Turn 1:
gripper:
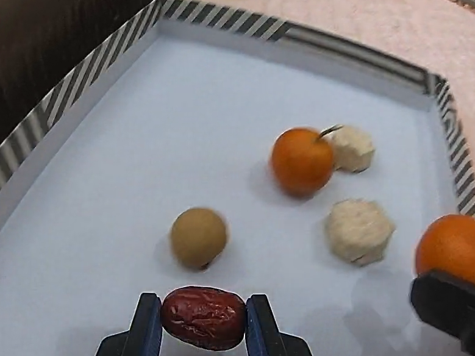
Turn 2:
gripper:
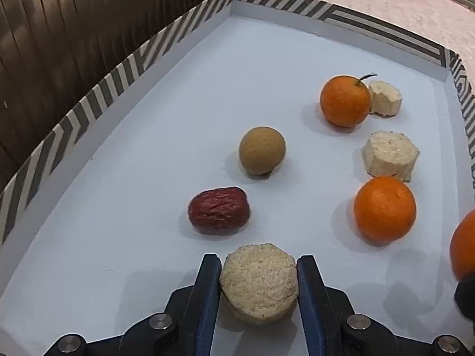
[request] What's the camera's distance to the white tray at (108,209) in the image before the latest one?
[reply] 17.6cm
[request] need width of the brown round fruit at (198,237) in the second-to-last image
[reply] 2.6cm
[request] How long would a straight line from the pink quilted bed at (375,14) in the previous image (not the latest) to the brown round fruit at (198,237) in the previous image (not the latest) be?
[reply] 38.1cm
